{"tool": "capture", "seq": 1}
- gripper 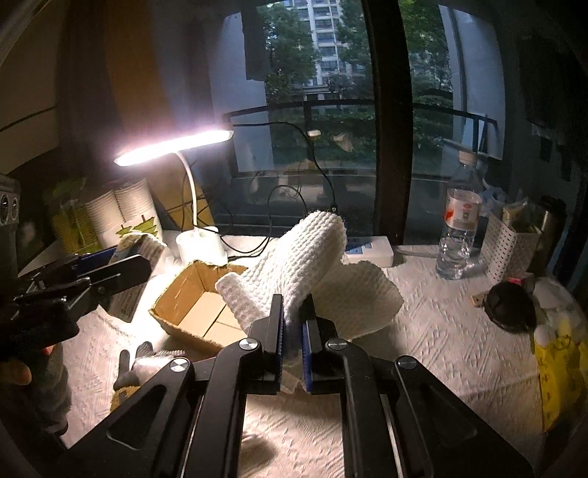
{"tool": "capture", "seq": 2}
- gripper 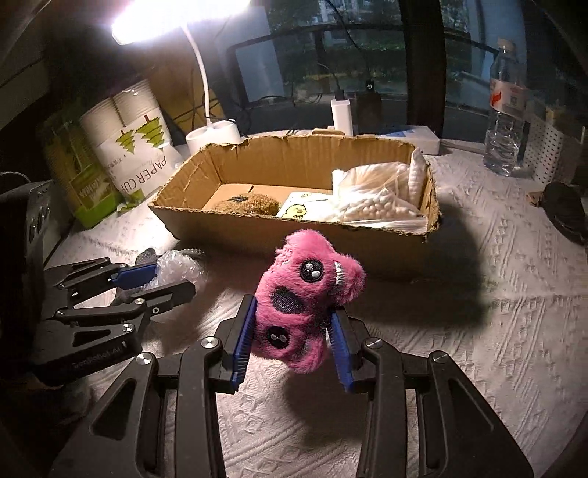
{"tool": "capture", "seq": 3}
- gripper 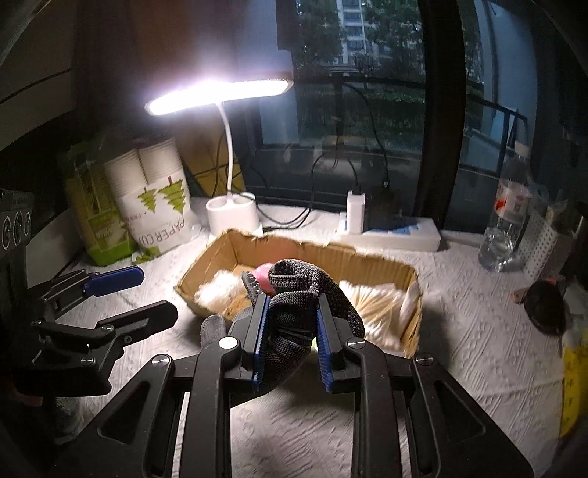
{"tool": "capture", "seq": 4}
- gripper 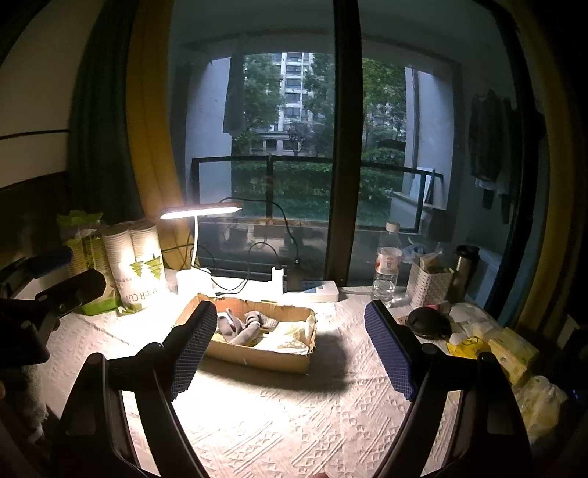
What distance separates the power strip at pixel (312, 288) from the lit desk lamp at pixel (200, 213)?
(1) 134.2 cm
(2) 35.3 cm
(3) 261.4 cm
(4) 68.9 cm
(2) 35.3 cm
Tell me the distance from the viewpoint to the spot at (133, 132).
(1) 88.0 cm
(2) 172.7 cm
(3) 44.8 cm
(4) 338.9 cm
(3) 44.8 cm
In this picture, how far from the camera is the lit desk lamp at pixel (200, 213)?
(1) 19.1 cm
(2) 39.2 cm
(2) 39.2 cm
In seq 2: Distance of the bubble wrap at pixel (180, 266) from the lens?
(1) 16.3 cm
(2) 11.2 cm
(1) 16.3 cm
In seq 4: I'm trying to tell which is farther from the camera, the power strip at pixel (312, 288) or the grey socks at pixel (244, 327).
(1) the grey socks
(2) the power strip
(2) the power strip
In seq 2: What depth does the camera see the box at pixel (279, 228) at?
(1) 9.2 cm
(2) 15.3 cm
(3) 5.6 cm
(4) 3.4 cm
(2) 15.3 cm
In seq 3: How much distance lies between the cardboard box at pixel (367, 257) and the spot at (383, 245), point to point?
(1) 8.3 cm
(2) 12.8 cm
(2) 12.8 cm
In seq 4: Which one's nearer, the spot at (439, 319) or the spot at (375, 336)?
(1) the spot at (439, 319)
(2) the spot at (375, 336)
(2) the spot at (375, 336)
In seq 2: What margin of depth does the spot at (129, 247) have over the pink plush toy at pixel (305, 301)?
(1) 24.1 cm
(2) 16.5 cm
(2) 16.5 cm
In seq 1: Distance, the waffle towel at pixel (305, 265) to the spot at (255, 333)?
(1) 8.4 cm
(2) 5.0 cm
(2) 5.0 cm
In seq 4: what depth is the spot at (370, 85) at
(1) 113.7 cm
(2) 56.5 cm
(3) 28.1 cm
(2) 56.5 cm
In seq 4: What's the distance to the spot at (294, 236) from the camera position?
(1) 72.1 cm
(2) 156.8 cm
(1) 72.1 cm
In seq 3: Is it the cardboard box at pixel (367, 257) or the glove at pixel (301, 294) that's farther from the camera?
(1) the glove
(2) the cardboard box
(2) the cardboard box
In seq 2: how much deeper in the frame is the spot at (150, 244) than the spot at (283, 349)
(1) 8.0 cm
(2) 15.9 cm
(2) 15.9 cm
